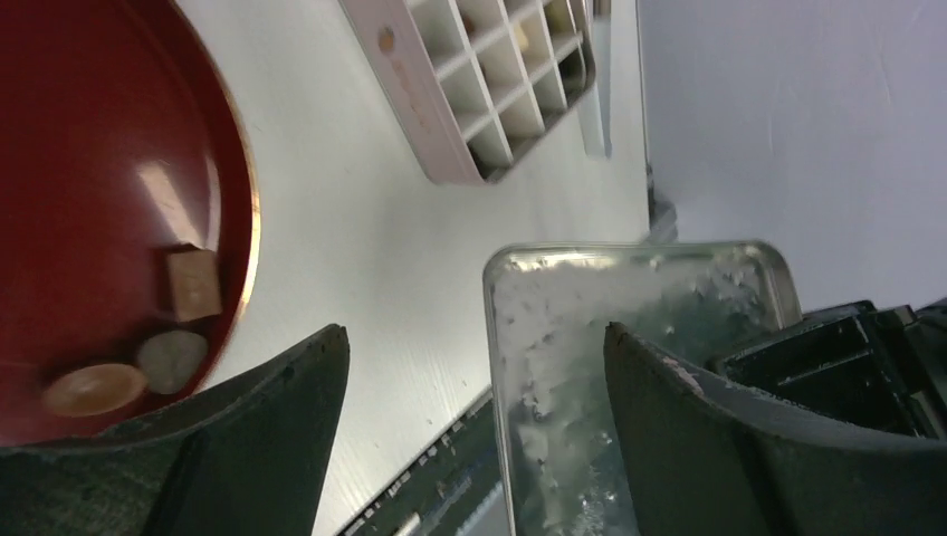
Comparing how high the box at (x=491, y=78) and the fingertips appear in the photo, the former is higher.
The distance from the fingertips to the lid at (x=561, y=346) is 11 centimeters.
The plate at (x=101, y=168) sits 21 centimeters from the gripper's fingertips.
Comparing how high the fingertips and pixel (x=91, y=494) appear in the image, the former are higher.
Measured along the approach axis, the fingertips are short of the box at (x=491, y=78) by 27 centimeters.
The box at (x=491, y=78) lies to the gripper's right.
